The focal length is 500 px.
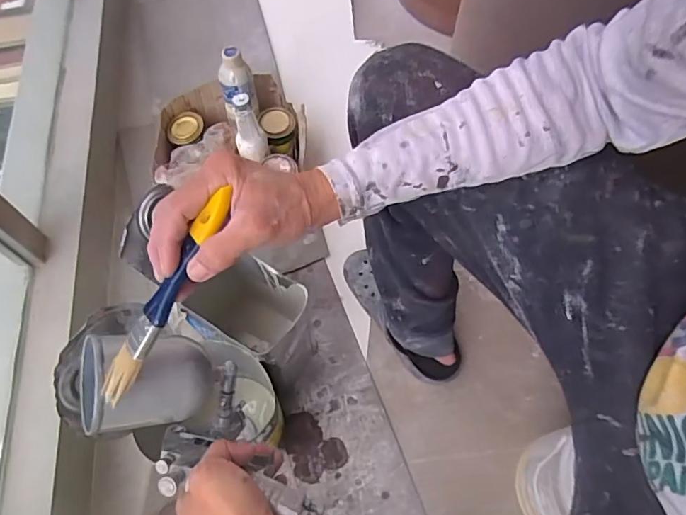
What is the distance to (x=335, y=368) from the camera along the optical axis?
31.72 inches

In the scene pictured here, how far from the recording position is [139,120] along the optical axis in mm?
1016

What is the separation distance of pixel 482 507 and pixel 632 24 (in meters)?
0.634

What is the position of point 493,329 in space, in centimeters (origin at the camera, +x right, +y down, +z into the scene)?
(24.6, 12.2, 84.9)

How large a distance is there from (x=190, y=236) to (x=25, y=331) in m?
0.551

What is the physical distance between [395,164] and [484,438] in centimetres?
55.6

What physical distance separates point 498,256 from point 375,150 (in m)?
0.172

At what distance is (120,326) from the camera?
20.93 inches

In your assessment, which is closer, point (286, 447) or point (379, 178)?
point (379, 178)

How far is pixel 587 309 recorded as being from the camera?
438 mm

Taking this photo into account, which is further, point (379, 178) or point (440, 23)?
point (440, 23)

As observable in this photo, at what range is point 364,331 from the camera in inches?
32.68

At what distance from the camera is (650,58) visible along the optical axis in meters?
0.336

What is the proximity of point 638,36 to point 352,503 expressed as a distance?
648 mm

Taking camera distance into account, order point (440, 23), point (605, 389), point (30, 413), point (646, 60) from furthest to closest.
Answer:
point (440, 23)
point (30, 413)
point (605, 389)
point (646, 60)

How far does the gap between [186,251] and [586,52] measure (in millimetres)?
315

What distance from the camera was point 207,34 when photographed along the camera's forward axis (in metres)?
1.130

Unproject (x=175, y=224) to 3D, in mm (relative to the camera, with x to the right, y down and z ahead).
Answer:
(-113, -22, 323)

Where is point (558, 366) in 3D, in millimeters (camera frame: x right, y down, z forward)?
(193, 100, 466)

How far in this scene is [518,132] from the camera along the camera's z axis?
381 millimetres

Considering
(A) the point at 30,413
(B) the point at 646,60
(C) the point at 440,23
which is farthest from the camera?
(C) the point at 440,23

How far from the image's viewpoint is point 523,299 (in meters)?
0.479

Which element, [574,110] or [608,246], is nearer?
[574,110]
